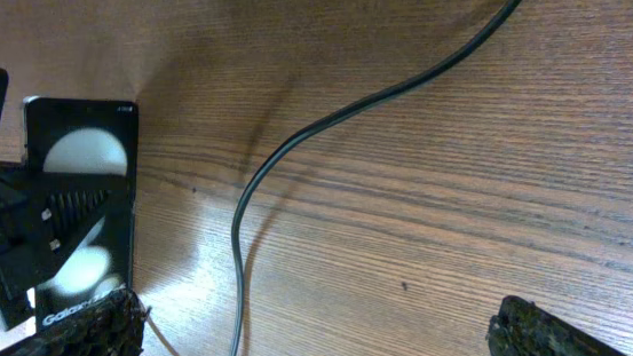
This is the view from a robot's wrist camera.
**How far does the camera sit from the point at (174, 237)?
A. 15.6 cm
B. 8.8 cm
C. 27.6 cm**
C

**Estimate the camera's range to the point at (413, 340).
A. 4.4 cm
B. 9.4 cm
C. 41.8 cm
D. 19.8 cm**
D

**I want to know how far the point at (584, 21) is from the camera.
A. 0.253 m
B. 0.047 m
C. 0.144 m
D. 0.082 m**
C

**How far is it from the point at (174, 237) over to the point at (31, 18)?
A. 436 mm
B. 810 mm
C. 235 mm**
C

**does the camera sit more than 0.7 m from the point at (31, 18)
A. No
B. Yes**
A

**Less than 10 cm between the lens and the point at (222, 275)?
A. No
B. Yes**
A

